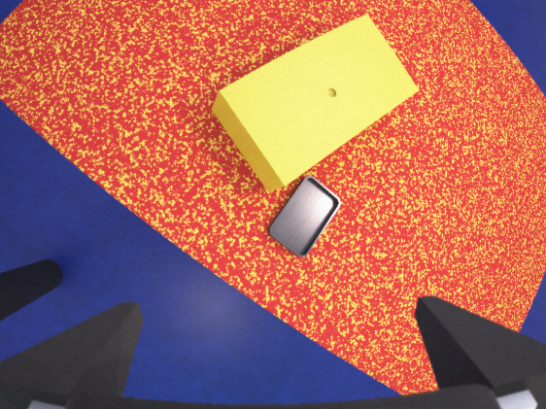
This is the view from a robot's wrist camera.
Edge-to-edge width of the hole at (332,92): 0.4 inches
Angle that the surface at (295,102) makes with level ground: 0°
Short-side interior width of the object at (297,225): 1.8 inches
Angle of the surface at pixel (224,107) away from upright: 1°
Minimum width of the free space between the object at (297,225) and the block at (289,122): 0.4 inches
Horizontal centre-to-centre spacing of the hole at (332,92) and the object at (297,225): 4.7 inches
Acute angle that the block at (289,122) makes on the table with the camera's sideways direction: 36°
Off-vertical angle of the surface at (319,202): 90°
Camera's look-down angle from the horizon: 74°
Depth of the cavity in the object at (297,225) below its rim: 0.3 inches
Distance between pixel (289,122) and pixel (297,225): 4.4 inches
